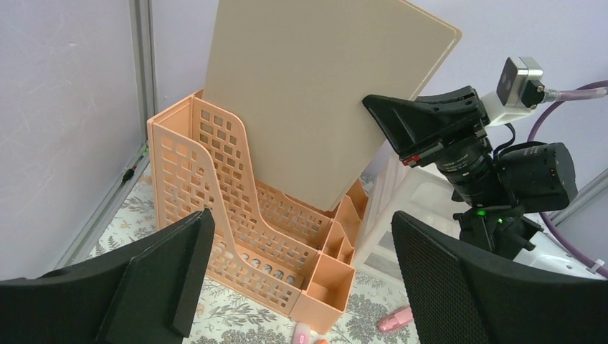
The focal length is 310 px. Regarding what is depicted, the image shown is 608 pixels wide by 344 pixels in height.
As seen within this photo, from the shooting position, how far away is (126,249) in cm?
9.4

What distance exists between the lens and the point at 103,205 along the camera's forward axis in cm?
60.0

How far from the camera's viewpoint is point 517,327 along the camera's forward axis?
2.40 inches

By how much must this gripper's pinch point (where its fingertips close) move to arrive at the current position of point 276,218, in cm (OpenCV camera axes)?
(-5.4, 6.5, 45.1)

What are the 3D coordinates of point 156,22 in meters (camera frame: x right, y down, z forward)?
(-0.296, -0.304, 0.606)

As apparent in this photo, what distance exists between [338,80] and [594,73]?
65.8cm

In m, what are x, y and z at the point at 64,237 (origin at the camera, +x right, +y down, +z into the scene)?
(-0.403, 0.104, 0.510)

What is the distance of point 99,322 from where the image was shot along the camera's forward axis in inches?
2.66

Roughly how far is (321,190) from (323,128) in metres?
0.106

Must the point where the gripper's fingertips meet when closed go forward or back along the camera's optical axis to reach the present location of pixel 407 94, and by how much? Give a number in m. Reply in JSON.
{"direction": "forward", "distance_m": 0.189}

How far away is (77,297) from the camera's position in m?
0.061

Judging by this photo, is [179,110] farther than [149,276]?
Yes

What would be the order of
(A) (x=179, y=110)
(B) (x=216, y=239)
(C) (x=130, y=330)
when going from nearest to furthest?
1. (C) (x=130, y=330)
2. (A) (x=179, y=110)
3. (B) (x=216, y=239)

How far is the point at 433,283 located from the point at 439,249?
0.014 metres

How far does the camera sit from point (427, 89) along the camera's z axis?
686 mm

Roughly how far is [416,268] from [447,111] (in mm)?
257

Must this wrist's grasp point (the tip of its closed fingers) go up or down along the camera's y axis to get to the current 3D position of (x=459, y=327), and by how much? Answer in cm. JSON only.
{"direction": "down", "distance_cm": 2.3}

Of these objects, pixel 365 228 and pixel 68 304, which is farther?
pixel 365 228

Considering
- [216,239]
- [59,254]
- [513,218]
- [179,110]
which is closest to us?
[513,218]

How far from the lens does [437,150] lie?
0.344 metres

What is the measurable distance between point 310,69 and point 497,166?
243mm

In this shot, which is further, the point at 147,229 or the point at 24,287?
the point at 147,229

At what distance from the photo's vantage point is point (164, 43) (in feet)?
2.086

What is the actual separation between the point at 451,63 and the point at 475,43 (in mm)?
55

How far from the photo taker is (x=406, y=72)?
0.324 m

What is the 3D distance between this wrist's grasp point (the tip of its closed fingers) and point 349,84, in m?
0.241

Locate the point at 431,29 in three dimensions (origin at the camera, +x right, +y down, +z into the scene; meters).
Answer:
(0.120, -0.139, 0.291)
